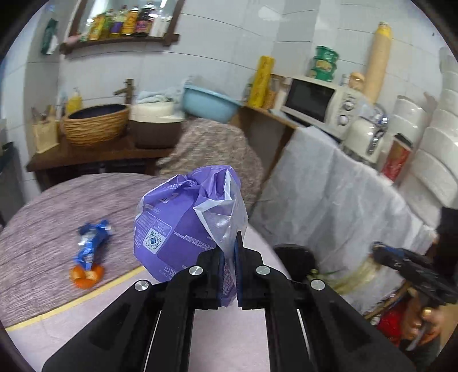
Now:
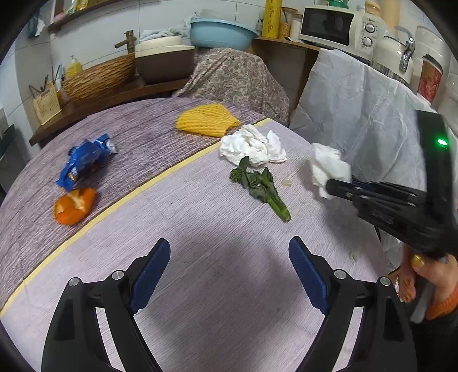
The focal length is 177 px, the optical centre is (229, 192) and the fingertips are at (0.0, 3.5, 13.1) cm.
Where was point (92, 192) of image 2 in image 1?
[101, 269]
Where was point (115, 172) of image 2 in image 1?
[114, 252]
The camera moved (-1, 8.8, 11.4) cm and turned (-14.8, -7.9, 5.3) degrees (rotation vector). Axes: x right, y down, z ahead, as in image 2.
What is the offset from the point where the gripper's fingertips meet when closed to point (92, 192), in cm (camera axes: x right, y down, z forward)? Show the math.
In image 1: (101, 269)
Lens distortion: too large to triangulate
Depth by eye: about 17.1 cm
Right of the camera: about -17.0 cm
Down from the camera: about 0.0 cm
From the fingertips = (right, down, depth) - fingertips = (-17.0, 0.0, 17.1) - (0.0, 3.5, 13.1) = (-17.0, -3.5, 4.0) cm
If I closed now, would that point be between the fingertips? no
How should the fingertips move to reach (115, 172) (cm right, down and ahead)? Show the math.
In image 1: (114, 252)
Lens distortion: too large to triangulate
Depth by eye: about 21.9 cm
Right of the camera: about -16.8 cm
Down from the camera: about -3.0 cm
From the fingertips = (right, down, depth) - fingertips = (-16.8, -3.0, 21.9) - (0.0, 3.5, 13.1) = (-16.8, -6.5, 8.8) cm
If I closed now, would that point be between the fingertips? no
